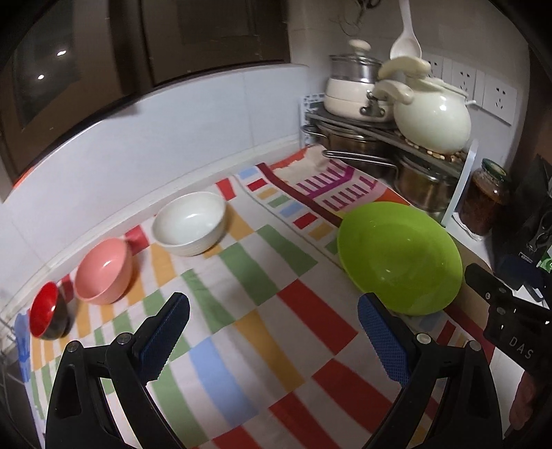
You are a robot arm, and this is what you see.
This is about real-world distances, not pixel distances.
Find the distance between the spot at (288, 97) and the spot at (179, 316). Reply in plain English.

They're about 0.507 metres apart.

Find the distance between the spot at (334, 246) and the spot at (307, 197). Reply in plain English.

They're about 0.132 metres apart.

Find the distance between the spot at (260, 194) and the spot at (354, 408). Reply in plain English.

They're about 0.391 metres apart.

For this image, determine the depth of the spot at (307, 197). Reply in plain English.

Around 0.407 metres.

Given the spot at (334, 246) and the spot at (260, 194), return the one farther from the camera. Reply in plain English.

The spot at (260, 194), by depth.

